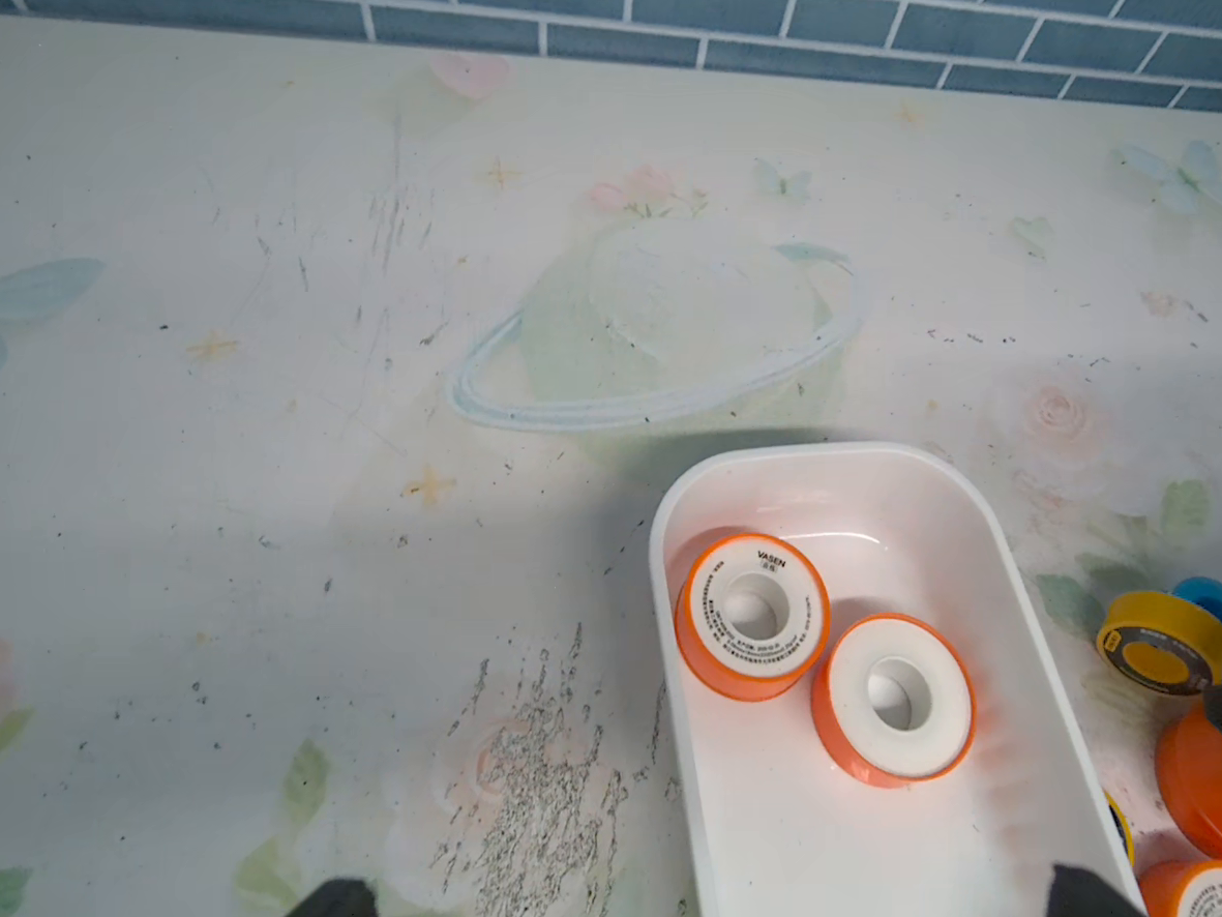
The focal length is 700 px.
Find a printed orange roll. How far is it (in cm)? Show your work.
Position in the image: (750, 619)
Edges: (716, 690), (789, 545)
Span in the image = √((789 - 716)² + (690 - 545)²) = 162 px
Real span ≈ 7.3 cm
Distance from the camera = focal length × real span / span in the image = 700 × 7.3 / 162 = 31.5 cm
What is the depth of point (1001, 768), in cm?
32.2
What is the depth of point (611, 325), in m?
0.419
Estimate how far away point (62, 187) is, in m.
0.398
